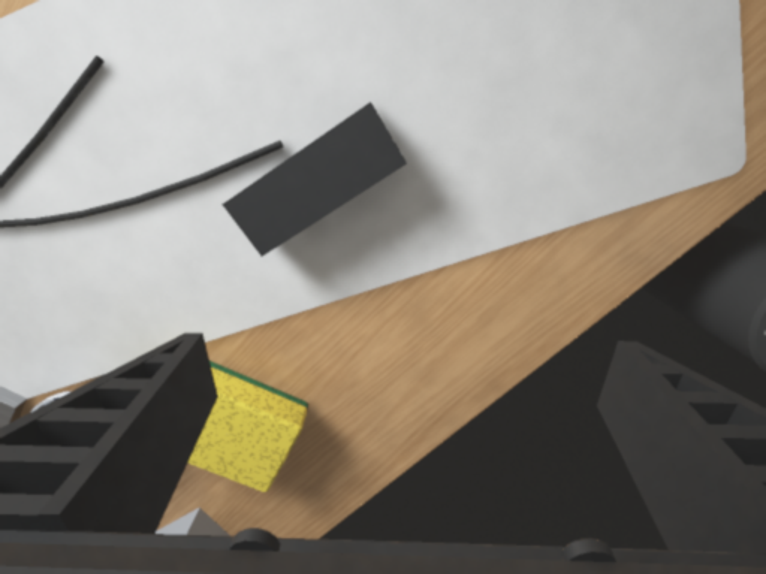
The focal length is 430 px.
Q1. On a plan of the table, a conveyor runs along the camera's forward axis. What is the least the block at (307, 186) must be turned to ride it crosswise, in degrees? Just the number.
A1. 32

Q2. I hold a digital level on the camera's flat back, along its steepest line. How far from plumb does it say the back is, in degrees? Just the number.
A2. 69

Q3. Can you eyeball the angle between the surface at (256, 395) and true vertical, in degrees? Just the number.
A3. 1

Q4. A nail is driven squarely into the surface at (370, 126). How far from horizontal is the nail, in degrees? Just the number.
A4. 90

